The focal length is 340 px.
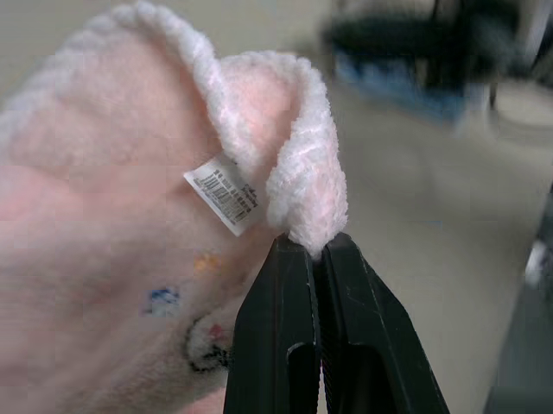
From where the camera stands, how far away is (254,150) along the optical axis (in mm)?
101

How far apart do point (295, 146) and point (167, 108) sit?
5.4 centimetres

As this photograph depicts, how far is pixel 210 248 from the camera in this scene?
0.122 meters

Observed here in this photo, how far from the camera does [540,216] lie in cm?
31.2

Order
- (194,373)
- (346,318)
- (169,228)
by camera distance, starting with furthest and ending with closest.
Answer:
(169,228), (194,373), (346,318)

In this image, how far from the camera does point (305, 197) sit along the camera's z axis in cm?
8.0

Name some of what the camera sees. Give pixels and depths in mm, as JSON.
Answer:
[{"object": "small white tag", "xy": [222, 194], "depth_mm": 113}]

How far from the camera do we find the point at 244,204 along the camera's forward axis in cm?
11.0

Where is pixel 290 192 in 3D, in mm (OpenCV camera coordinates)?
(3, -4, 80)

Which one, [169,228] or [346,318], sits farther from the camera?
[169,228]

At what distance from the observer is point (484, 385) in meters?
0.184

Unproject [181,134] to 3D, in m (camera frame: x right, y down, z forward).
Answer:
(-0.033, -0.026, 0.119)

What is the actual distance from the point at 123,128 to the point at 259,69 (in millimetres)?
53

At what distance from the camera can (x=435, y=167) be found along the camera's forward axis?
0.332 metres

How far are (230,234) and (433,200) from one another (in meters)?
0.233

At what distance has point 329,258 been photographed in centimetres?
7.6

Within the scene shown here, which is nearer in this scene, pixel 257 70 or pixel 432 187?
pixel 257 70
